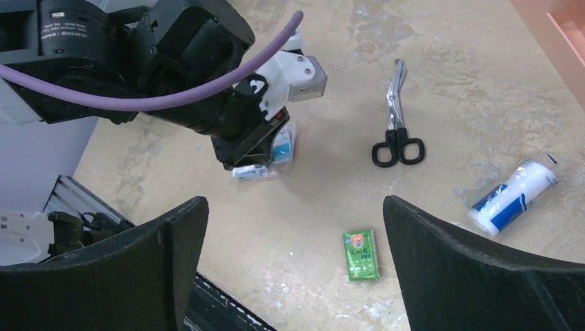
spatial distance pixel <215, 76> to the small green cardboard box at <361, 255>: 0.246 metres
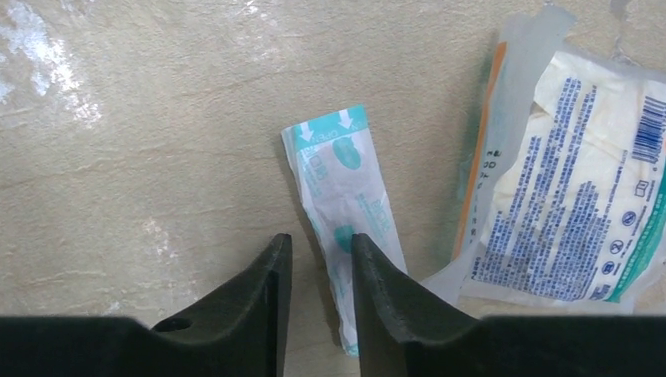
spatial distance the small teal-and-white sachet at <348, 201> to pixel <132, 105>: 0.076 metres
